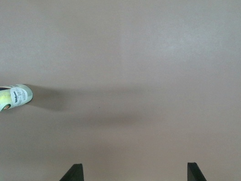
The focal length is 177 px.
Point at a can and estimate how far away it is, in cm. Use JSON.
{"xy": [17, 96], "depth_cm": 56.1}
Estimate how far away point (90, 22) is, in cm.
57.8
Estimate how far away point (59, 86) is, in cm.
62.9
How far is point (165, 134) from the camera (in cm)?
65.5
